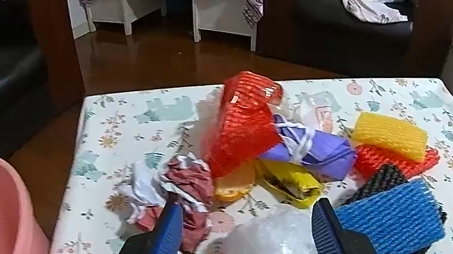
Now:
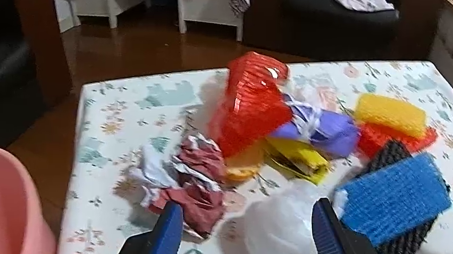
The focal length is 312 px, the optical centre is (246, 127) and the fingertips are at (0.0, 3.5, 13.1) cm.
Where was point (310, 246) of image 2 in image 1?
out of view
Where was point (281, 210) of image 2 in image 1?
[259, 237]
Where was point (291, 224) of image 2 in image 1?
[268, 252]
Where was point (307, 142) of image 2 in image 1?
[298, 164]
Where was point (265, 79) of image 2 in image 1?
[257, 99]
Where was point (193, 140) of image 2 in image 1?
[182, 159]
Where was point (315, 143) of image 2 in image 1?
[307, 165]
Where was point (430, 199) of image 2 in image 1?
[422, 228]
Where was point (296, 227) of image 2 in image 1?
out of view
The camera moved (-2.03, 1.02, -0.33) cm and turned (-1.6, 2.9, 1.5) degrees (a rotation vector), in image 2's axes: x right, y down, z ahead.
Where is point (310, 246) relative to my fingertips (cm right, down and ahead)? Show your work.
In image 1: out of view, so can't triangulate
Depth by eye ~ 17.7 cm
Right of the camera ~ 3.9 cm
Down from the camera ~ 7.3 cm
From the fingertips = (right, down, depth) - fingertips = (3.9, 7.3, 17.7) - (0.0, 3.5, 13.1) = (3.9, 3.8, 4.6) cm
Between the fingers? no
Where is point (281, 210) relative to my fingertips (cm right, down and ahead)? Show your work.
In image 1: (259, 237)
Lens distortion: small
Corrected for the turn = (259, 237) rotated by (1.6, -2.9, -1.5) degrees = (246, 227)
Shift in x = 246 - 281 = -35 px
Pixels from centre = 246 - 246 = 0 px
Depth = (focal length * move right - pixels from centre * move ahead) / shift = (312 * (-2.03) - 0 * (-0.33)) / (-35) = (-633.36 - 0) / (-35) = -633.36 / (-35) = 18.1 cm
Right of the camera ~ 2.1 cm
Down from the camera ~ 5.0 cm
From the fingertips = (right, down, depth) - fingertips = (2.1, 5.0, 18.1) - (0.0, 3.5, 13.1) = (2.1, 1.5, 5.0) cm
Between the fingers? no
